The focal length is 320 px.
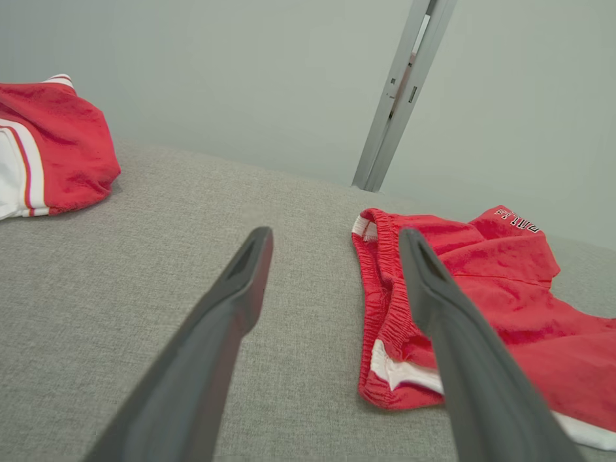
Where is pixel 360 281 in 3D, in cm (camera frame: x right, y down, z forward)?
(4.9, 4.6, 29.3)

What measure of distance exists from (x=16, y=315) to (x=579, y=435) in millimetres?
387

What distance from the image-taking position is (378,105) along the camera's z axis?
2.253 ft

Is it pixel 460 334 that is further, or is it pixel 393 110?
pixel 393 110

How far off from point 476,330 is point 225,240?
257mm

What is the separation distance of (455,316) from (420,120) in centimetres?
72.4

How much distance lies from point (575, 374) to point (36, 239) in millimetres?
428

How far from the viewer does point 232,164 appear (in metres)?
0.450

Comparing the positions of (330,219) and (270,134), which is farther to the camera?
(270,134)

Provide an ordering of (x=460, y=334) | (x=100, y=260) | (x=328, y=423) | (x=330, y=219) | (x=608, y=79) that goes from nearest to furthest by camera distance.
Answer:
(x=460, y=334) < (x=328, y=423) < (x=100, y=260) < (x=330, y=219) < (x=608, y=79)

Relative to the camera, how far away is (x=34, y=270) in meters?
0.232

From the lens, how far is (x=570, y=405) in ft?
0.717

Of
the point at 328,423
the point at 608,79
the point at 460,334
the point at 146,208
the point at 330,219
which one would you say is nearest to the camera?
the point at 460,334

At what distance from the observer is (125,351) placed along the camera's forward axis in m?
0.201

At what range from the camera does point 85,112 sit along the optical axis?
1.060 ft

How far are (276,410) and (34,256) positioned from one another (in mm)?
209

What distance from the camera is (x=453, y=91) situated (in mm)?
667

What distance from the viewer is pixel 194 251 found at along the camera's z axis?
0.278 meters

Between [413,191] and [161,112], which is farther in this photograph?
[413,191]

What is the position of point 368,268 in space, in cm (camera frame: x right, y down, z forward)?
(5.8, 3.5, 30.1)

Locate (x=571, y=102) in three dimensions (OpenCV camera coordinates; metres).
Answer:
(0.605, -0.294, 0.670)

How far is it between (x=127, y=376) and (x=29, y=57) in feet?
2.590

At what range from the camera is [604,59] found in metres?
0.619
